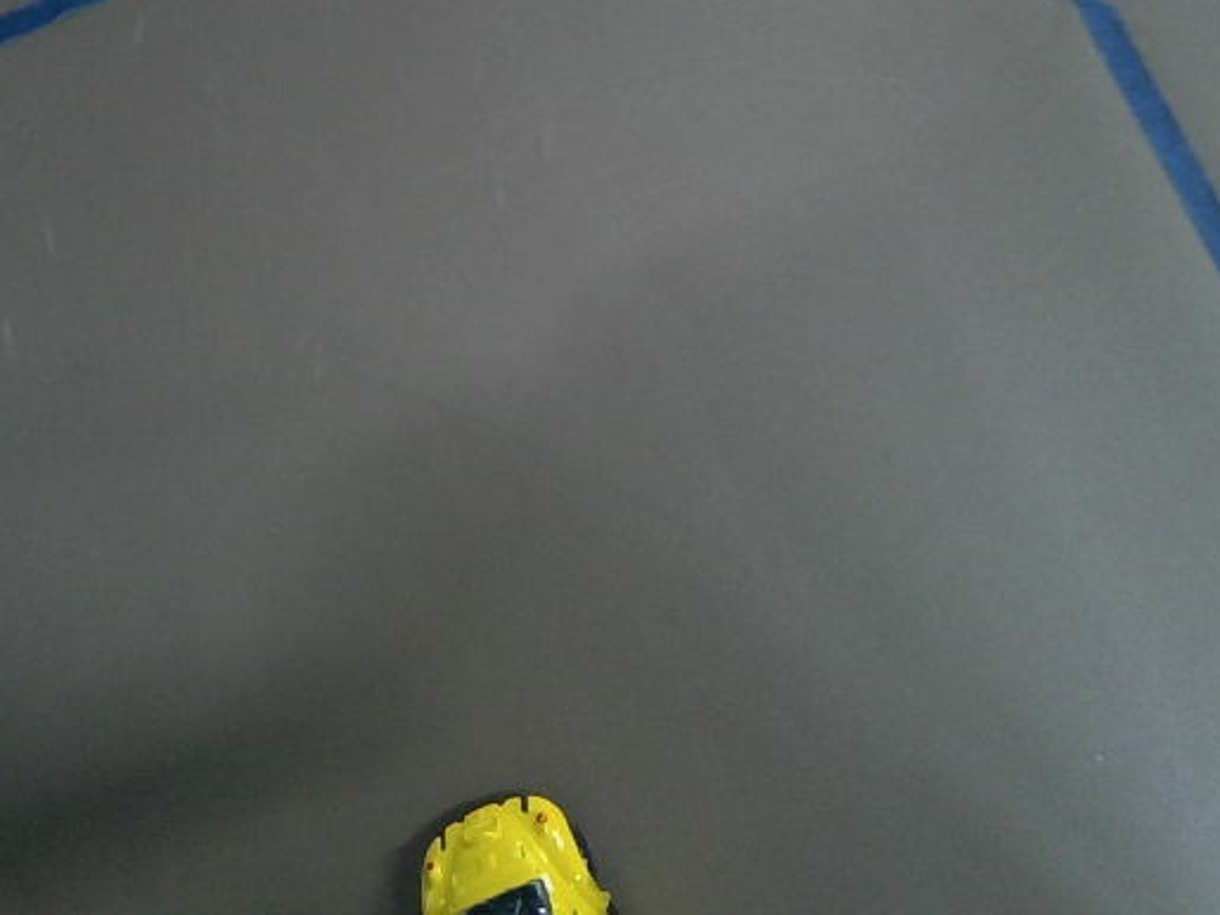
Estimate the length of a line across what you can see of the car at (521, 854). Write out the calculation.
Actual span: about 4.4 cm
Opposite edges: (427, 854), (586, 854)
Apparent span = 586 - 427 = 159 px
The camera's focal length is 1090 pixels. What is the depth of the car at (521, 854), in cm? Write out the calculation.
Depth = focal length * actual span / apparent span = 1090 * 4.4 / 159 = 30.2 cm
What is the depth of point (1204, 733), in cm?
30.0
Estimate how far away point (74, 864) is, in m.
0.322
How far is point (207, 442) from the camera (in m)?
0.332
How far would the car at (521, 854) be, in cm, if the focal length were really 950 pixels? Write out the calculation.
Depth = focal length * actual span / apparent span = 950 * 4.4 / 159 = 26.3 cm
